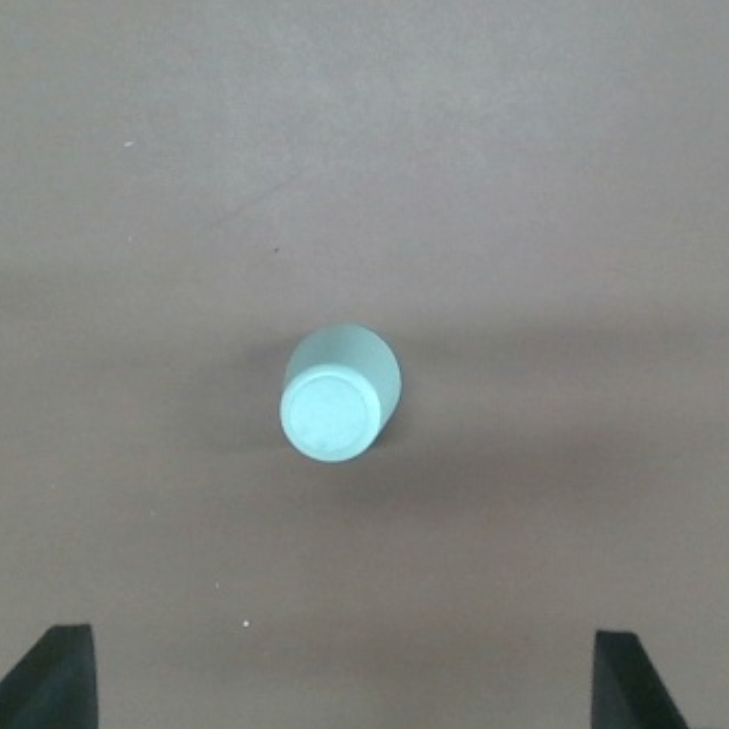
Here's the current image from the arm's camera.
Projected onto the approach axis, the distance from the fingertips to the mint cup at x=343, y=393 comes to 11.5 in.
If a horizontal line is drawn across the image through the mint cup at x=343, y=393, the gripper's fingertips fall below it.
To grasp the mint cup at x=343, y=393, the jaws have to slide left.
